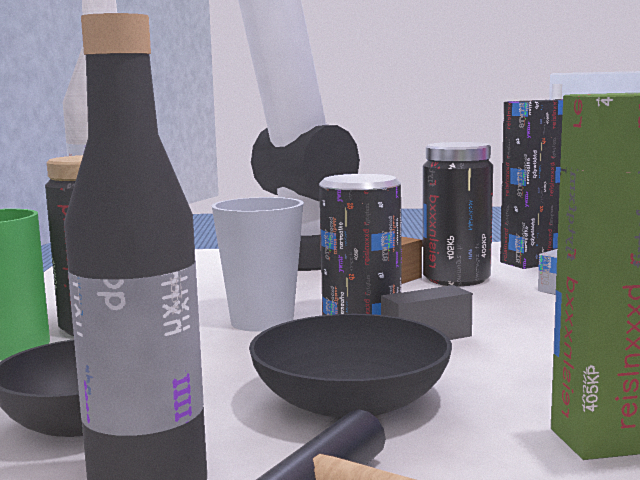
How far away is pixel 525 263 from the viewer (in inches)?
32.53

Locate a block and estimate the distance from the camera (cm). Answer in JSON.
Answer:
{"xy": [434, 309], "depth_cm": 59.9}

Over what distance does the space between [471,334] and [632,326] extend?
0.720 feet

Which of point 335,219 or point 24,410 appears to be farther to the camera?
point 335,219

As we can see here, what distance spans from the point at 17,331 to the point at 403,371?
0.29 meters

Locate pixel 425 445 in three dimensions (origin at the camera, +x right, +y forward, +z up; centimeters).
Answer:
(5.9, 43.6, -11.4)

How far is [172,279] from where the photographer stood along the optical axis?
361 millimetres

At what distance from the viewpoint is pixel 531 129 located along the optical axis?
0.80 metres

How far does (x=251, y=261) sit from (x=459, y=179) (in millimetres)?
231

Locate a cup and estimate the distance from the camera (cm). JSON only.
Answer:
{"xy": [259, 258], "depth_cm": 62.2}

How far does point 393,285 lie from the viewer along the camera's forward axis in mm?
628

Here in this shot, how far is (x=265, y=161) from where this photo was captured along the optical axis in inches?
33.68

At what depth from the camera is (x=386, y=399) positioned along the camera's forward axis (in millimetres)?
442

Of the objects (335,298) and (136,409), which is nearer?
(136,409)

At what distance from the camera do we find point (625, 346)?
405 mm

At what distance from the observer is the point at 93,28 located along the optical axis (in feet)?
1.13

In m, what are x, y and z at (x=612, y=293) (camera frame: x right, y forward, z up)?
(0.148, 0.398, -0.027)

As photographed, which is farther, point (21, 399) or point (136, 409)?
point (21, 399)

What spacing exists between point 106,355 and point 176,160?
5182 millimetres
